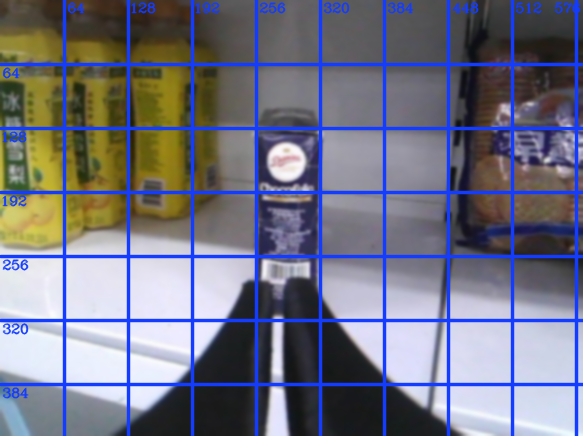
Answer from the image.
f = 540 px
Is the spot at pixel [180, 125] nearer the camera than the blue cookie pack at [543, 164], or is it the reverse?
blue cookie pack at [543, 164]

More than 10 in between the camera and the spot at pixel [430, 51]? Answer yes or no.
Yes

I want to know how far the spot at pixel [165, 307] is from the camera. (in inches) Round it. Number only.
14

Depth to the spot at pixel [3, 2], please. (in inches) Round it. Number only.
16

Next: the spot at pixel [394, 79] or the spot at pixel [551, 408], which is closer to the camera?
spot at pixel [551, 408]

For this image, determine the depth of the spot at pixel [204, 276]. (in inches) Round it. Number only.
16

